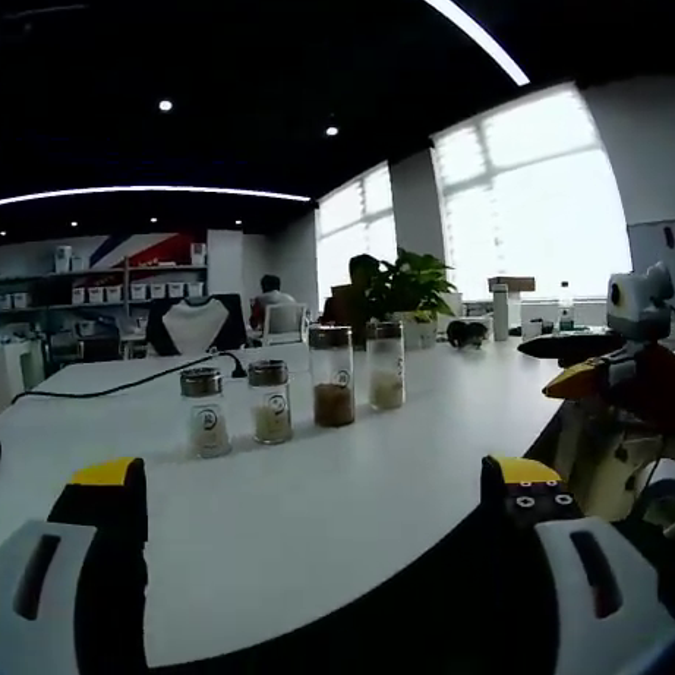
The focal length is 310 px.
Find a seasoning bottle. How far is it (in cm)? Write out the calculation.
Pixel: (330, 341)
Opposite edges: (312, 376), (352, 374)
Size in the image = sqrt((352 - 312)**2 + (376 - 374)**2) = 40 px
True size ~ 4.8 cm
Depth = focal length * true size / size in the image = 310 * 4.8 / 40 = 37.2 cm
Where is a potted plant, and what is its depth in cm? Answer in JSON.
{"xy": [404, 292], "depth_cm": 103.8}
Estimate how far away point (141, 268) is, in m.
4.473
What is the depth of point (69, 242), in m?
3.933
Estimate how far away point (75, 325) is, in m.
3.905
